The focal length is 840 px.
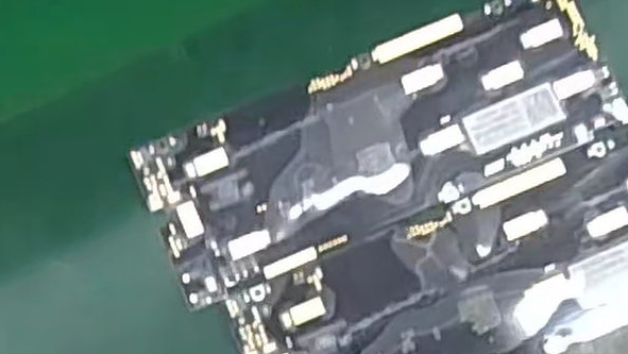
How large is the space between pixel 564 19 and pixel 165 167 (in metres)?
0.113

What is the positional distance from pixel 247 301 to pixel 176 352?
23 mm

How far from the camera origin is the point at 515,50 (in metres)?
0.223

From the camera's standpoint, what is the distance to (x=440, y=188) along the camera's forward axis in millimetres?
217

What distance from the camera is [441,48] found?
8.82 inches

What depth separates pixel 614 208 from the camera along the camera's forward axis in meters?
0.213

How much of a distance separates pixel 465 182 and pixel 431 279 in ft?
0.088

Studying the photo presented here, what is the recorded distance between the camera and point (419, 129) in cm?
22.1

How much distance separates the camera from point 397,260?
0.214 metres

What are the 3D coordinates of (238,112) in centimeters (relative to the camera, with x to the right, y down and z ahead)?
(-2.0, -1.7, 22.3)

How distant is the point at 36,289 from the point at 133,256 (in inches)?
1.08

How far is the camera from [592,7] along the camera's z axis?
8.85 inches

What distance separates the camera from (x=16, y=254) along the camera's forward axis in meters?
0.225

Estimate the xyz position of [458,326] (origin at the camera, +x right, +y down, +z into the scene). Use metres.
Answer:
(0.036, 0.038, 0.208)

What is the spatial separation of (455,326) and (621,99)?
74 millimetres

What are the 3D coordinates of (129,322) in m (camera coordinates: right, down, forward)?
(-0.048, 0.038, 0.219)

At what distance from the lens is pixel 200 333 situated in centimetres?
21.5

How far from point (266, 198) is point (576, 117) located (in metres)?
0.084
